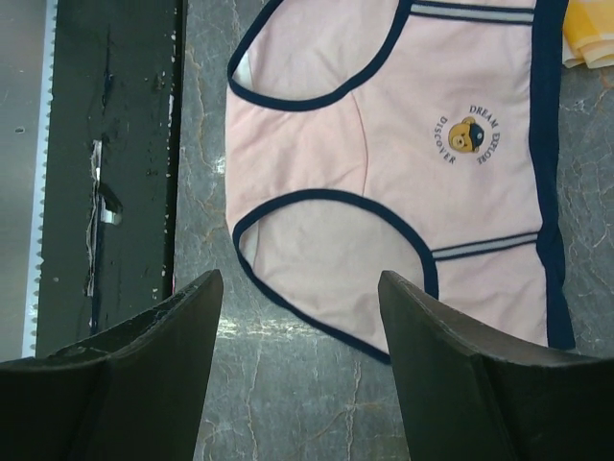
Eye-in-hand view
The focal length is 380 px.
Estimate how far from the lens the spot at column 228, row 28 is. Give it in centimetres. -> 29.5 centimeters
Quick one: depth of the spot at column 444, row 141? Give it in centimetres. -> 25.3 centimeters
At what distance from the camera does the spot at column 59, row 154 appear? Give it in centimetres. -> 31.4 centimeters
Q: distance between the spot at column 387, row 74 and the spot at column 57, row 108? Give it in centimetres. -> 27.6 centimeters
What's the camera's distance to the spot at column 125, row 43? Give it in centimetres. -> 31.2 centimeters
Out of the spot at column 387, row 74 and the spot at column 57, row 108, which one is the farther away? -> The spot at column 57, row 108
